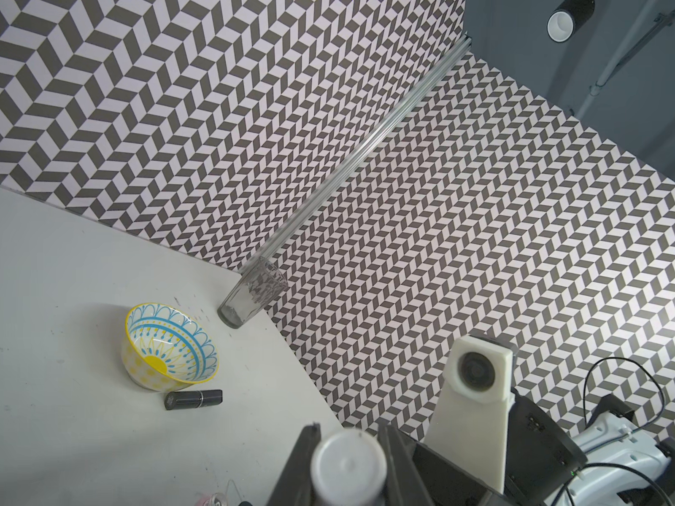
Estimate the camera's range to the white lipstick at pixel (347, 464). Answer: Maybe 72 millimeters.
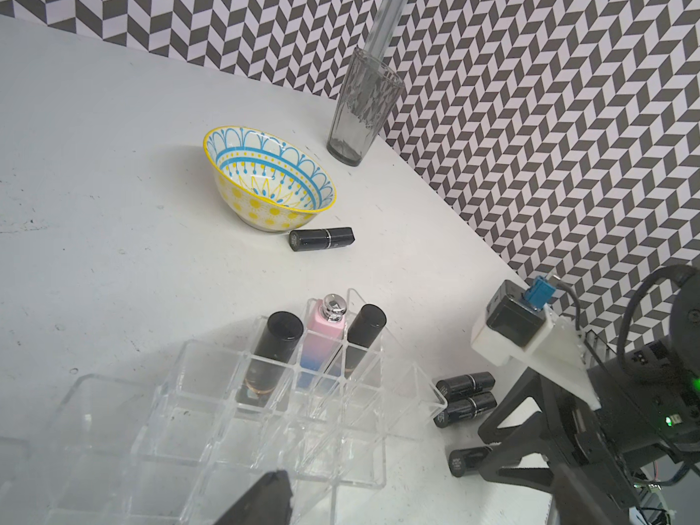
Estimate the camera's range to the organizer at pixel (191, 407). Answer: Maybe 223 millimeters.
